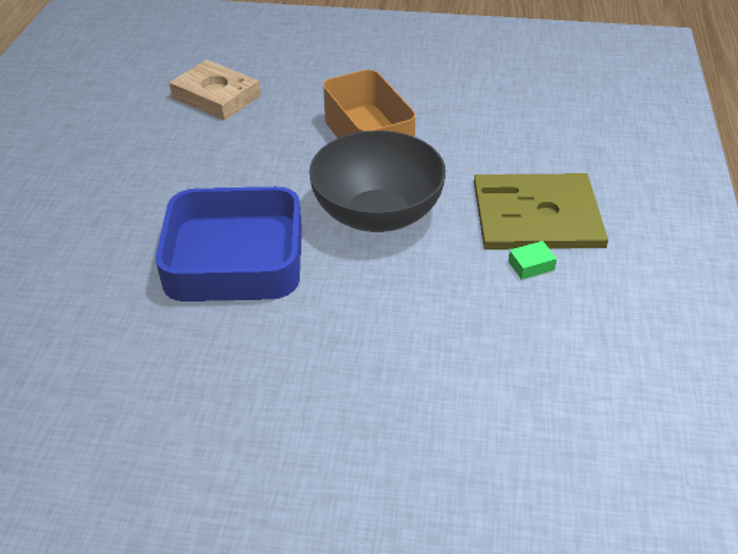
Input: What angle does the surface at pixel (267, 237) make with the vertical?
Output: 90°.
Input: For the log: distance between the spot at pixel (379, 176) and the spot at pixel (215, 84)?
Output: 13.8 inches.
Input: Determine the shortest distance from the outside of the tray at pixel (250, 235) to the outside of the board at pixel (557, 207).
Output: 9.0 inches.
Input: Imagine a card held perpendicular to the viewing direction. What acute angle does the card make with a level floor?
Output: 46°.
